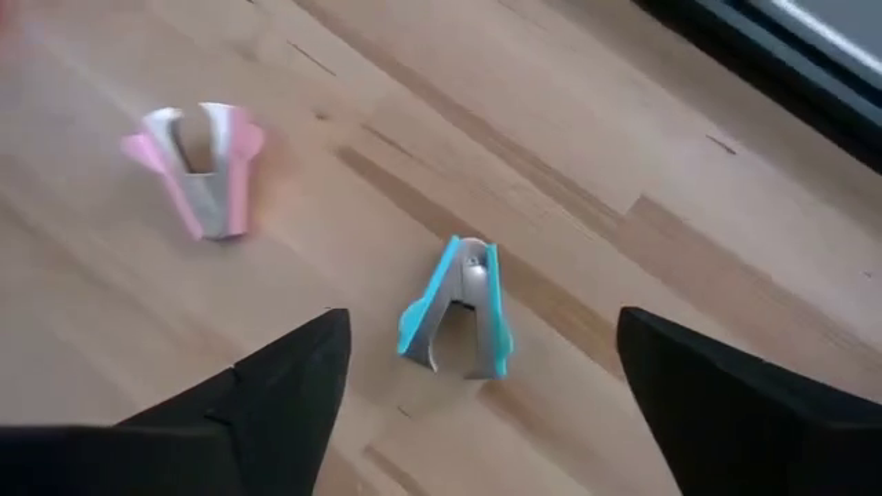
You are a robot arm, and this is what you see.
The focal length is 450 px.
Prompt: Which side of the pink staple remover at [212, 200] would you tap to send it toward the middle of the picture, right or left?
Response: Left.

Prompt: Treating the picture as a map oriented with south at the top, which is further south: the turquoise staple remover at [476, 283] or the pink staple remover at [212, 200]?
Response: The pink staple remover.

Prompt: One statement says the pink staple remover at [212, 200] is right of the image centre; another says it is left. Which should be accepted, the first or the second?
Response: The second.

